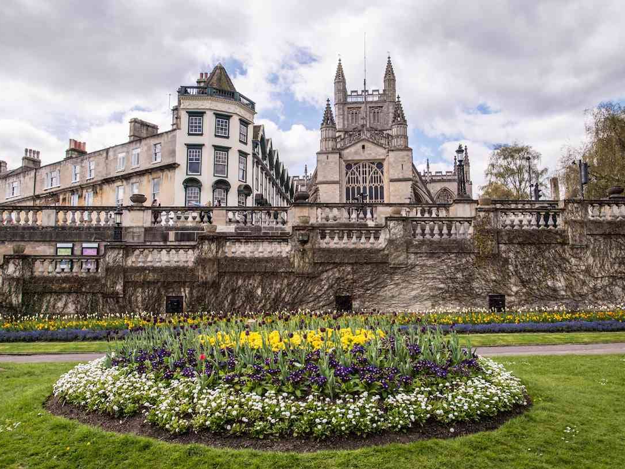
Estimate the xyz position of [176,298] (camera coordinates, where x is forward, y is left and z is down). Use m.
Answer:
(17.43, 4.78, 2.23)

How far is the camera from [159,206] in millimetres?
19955

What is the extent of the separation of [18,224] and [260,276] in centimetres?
1035

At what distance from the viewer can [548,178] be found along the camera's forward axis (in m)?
55.0

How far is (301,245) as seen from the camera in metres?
17.5

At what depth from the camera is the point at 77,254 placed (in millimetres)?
19586

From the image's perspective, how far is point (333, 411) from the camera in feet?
20.0

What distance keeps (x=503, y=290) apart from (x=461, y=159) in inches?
202

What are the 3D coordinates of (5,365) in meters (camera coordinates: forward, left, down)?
(10.68, 6.64, 2.83)

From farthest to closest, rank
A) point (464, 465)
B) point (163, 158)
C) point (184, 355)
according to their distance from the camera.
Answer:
1. point (163, 158)
2. point (184, 355)
3. point (464, 465)

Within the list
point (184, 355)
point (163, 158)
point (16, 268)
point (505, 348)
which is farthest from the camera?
point (163, 158)

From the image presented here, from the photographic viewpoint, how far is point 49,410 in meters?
7.17

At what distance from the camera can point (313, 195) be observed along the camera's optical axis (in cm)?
6570

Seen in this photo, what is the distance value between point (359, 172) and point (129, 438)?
196ft

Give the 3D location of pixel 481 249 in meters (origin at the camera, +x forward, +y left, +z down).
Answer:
(17.73, -5.96, 0.55)

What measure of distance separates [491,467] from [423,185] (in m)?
69.0

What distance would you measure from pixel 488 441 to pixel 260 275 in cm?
1232

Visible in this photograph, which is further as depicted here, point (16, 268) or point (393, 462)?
point (16, 268)

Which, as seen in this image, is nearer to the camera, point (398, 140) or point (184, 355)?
point (184, 355)

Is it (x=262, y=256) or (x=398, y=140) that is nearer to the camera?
(x=262, y=256)

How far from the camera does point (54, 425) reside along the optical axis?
651 cm

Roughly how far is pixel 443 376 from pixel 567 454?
5.99 feet

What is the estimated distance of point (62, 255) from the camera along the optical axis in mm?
17810
